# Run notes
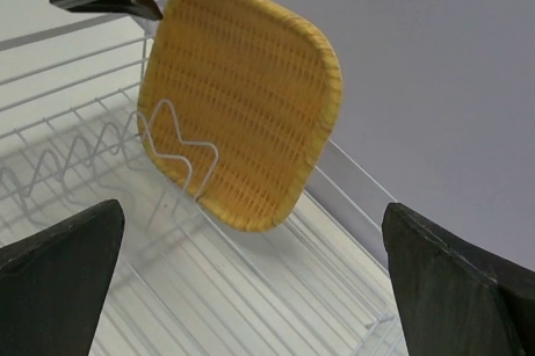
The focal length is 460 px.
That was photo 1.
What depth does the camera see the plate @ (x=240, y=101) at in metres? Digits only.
0.383
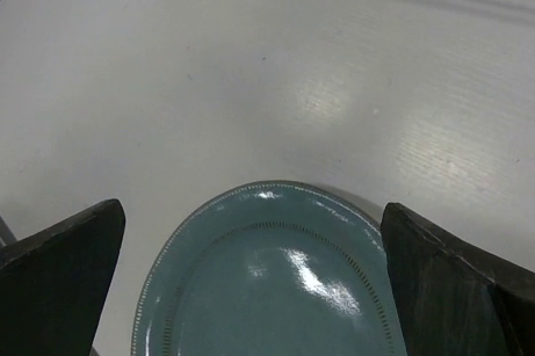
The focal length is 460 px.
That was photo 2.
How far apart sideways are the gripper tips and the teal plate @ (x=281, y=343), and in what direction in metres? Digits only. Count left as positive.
-0.014
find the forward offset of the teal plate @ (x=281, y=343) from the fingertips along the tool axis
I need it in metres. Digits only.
0.011
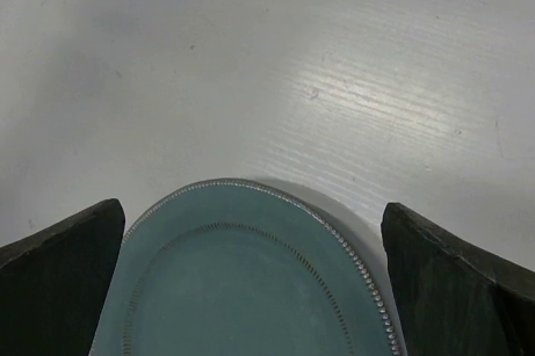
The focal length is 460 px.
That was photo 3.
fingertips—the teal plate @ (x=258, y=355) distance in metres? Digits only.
0.155
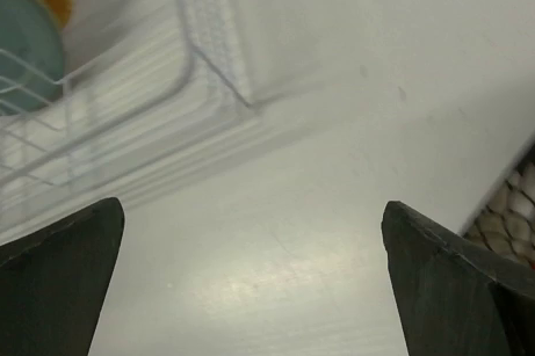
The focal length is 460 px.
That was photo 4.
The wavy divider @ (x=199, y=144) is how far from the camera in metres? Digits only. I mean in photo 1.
0.413
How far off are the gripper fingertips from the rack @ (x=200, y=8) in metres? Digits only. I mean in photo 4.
0.338
